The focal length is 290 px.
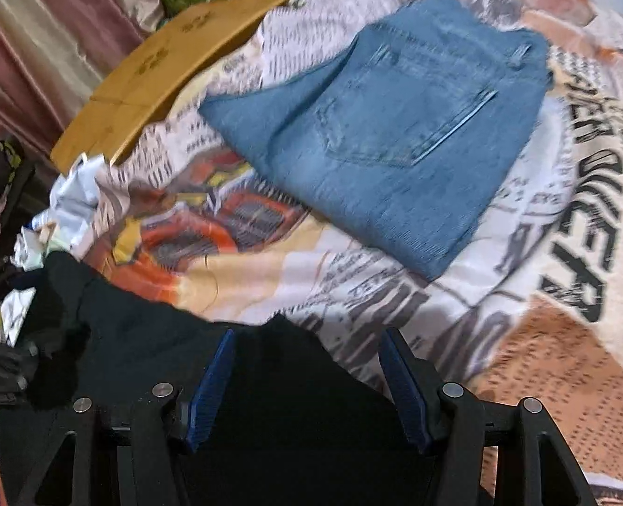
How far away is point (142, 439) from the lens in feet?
0.160

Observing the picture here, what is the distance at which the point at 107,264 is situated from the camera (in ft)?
0.629

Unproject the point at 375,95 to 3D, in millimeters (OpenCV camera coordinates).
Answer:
(51, -125, 201)

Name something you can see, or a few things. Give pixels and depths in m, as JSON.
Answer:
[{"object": "black fabric pants", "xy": [137, 346], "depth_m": 0.136}, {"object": "newspaper-print bedspread", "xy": [407, 294], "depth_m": 0.135}]

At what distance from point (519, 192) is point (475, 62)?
0.437 ft

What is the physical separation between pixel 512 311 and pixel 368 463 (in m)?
0.086

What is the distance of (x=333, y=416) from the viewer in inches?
4.03

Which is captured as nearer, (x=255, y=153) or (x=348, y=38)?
(x=255, y=153)

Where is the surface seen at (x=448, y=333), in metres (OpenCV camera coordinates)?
(0.062, 0.036, 0.117)

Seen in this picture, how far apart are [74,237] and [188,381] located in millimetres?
362

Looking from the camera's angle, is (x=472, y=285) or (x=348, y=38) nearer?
(x=472, y=285)

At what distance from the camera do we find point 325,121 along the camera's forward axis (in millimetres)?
205

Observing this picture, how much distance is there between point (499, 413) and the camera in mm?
62

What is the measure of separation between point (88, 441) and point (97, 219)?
260 millimetres

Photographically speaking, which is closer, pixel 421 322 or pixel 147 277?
pixel 421 322

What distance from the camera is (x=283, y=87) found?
8.83 inches

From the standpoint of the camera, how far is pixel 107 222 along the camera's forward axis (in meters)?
0.227

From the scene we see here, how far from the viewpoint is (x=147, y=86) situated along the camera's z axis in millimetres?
354
